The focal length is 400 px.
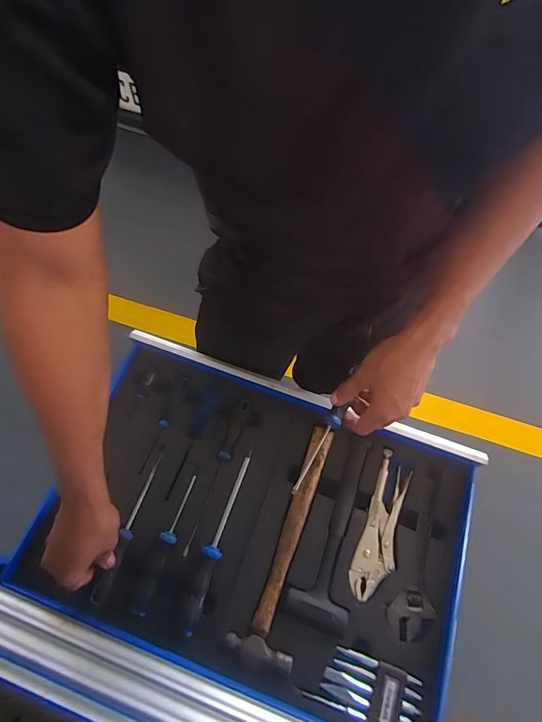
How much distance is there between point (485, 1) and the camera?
0.191 metres

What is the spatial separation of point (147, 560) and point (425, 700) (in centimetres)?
40.7

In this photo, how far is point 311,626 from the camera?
1.776 ft

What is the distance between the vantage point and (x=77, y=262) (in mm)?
317

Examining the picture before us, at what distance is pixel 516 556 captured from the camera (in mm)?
1853

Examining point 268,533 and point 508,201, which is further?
point 268,533

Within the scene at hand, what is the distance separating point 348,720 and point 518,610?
67.50 inches

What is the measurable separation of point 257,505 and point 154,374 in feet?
0.892

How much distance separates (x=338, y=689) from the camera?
52.1 centimetres

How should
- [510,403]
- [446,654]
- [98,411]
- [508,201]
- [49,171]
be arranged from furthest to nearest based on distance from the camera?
[510,403]
[446,654]
[98,411]
[508,201]
[49,171]

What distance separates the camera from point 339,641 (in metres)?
0.537

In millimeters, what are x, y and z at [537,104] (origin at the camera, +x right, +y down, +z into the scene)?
(160, -154, 240)

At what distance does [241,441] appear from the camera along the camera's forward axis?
2.087 ft

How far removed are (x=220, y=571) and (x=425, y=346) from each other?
1.364 feet

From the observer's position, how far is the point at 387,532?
59.6cm

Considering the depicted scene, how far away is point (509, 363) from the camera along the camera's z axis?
164.7cm

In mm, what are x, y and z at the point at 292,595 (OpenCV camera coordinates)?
(30, 325, 551)

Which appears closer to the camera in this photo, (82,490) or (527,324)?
(82,490)

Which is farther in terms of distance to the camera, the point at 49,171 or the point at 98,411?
the point at 98,411

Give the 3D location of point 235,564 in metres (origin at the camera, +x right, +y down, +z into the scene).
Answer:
(-0.051, 0.290, 0.566)

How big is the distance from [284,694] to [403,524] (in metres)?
0.273

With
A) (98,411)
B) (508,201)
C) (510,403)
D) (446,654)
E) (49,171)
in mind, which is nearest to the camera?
(49,171)

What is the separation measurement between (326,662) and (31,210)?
24.25 inches
